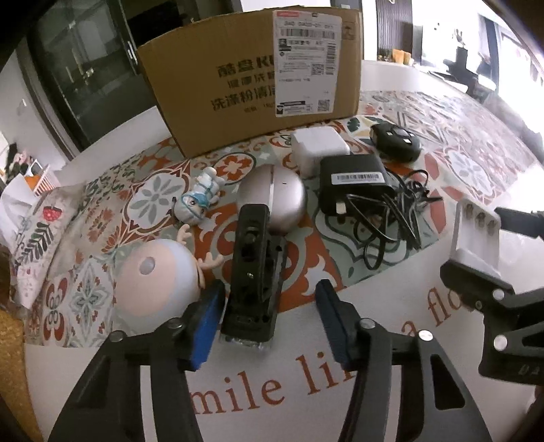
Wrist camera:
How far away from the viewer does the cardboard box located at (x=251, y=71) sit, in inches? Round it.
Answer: 6 inches
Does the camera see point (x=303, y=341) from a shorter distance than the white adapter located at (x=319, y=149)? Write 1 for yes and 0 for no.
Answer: 1
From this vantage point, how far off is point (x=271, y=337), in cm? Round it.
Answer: 11 centimetres
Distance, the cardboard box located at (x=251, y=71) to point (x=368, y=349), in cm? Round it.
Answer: 23 centimetres
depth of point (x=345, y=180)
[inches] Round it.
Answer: 5 inches
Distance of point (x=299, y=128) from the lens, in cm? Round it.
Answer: 23 centimetres
